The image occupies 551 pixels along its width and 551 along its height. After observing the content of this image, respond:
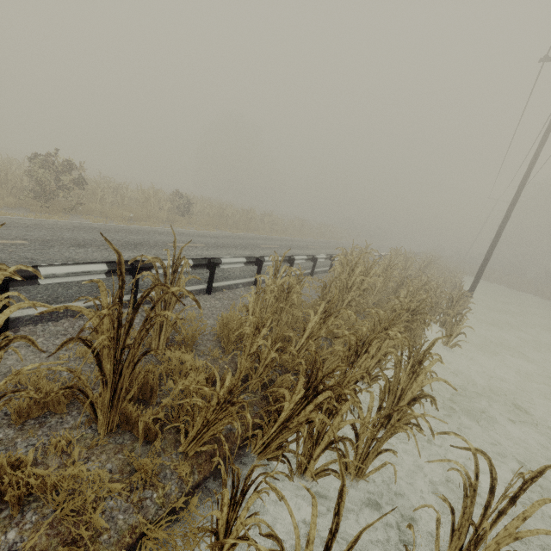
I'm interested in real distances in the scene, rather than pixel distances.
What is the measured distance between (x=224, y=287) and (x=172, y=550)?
6.00 metres

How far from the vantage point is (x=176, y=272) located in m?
4.07

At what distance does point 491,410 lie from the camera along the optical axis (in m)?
6.30

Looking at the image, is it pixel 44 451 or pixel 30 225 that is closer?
pixel 44 451

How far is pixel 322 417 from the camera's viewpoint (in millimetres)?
2678

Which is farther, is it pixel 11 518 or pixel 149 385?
pixel 149 385

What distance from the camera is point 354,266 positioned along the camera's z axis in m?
7.25

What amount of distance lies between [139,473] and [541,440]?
7623 millimetres

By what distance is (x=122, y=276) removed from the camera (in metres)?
2.38

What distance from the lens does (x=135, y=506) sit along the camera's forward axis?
96.3 inches

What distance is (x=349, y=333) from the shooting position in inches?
150

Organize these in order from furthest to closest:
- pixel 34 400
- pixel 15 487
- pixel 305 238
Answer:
pixel 305 238
pixel 34 400
pixel 15 487

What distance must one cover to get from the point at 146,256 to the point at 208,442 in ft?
8.26

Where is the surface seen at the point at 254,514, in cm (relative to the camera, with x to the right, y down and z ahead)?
(-18, 200, 231)

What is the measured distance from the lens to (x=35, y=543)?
6.61ft

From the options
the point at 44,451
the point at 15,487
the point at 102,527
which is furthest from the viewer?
the point at 44,451

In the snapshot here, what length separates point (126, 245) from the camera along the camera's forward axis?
8812mm

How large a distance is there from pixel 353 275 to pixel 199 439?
5.53m

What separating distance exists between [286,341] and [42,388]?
3652 mm

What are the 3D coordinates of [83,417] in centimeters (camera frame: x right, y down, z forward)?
(-210, 155, 302)

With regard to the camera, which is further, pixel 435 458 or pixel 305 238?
pixel 305 238
